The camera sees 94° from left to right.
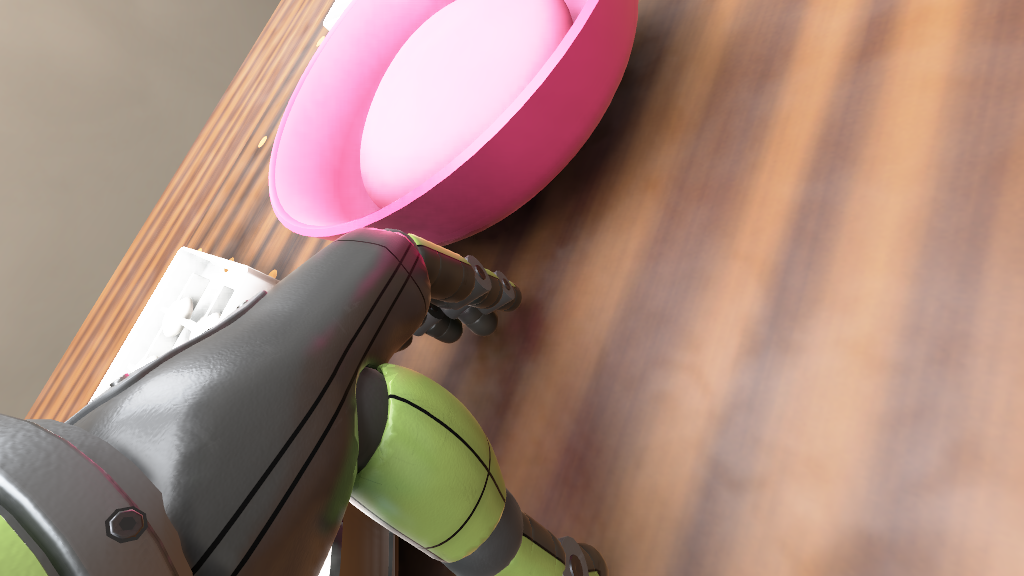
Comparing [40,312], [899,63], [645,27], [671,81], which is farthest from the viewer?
[40,312]

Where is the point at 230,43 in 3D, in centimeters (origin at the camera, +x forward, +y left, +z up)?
(141.8, 82.6, 71.8)

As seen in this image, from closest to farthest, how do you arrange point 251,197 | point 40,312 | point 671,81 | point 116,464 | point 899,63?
point 116,464 → point 899,63 → point 671,81 → point 251,197 → point 40,312

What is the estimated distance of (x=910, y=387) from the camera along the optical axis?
0.141 meters

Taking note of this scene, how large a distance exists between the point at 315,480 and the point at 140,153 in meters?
1.612

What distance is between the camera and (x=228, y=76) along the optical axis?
1.427 metres

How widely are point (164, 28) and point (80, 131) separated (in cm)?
35.2

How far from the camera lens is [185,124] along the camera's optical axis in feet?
4.482

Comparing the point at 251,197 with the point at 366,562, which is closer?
the point at 366,562

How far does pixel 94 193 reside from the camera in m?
1.244

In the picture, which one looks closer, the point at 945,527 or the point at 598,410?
the point at 945,527

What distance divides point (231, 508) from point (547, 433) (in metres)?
0.151

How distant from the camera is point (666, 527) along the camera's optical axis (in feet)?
0.533

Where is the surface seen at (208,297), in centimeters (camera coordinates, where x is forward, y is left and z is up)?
(47.1, 29.6, -0.9)

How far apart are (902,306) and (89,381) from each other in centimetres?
77.7

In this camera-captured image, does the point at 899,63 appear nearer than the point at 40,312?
Yes

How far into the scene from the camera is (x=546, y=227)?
25.2 cm

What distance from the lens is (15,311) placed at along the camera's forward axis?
3.834ft

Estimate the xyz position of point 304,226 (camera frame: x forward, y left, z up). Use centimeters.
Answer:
(22.9, 9.8, 2.9)

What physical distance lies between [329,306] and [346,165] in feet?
0.834

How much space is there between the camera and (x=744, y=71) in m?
0.221

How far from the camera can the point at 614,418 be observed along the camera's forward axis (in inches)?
7.42

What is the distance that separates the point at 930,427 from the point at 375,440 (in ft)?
0.491
